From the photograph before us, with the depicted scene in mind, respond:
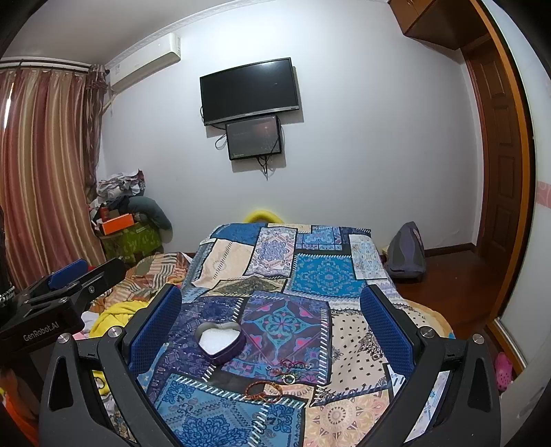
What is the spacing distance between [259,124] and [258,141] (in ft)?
0.425

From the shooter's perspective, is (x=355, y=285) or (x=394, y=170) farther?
(x=394, y=170)

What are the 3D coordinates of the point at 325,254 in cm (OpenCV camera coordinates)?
(22.6, 10.7, 81.6)

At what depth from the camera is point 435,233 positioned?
1.482m

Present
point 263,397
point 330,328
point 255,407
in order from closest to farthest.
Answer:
point 255,407 < point 263,397 < point 330,328

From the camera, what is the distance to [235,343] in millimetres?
362

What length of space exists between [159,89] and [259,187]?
1.353 m

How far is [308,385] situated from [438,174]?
6.070 ft

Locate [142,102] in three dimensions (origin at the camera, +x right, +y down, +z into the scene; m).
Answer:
(-1.220, -1.203, 1.526)

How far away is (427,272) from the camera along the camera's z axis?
1355 mm

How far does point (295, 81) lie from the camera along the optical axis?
131.4 cm

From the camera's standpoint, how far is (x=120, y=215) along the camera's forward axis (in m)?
1.434

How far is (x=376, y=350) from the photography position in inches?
11.52

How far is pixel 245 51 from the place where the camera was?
4.185 ft

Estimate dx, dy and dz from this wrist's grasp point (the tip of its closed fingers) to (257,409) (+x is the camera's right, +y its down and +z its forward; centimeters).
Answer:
(-1.9, 24.7, 11.1)

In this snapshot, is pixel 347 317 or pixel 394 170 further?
pixel 394 170

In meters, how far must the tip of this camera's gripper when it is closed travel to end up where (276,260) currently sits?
0.701

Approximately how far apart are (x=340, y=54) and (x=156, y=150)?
176.8 centimetres

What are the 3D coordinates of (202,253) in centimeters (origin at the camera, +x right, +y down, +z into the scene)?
(-27.2, 10.9, 84.5)

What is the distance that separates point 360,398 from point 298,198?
58.21 inches

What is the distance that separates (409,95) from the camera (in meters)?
1.171

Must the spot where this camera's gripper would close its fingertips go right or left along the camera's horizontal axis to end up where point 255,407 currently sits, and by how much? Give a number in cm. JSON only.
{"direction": "left", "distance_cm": 2.3}

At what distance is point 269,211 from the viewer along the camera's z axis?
1.678m

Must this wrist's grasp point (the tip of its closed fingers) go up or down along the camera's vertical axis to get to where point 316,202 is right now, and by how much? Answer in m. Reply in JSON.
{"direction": "up", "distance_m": 0.228}

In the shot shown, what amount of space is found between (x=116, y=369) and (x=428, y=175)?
6.382ft

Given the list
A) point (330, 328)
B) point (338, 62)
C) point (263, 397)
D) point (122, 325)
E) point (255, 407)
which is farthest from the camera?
point (338, 62)

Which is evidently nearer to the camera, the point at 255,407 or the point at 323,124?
the point at 255,407
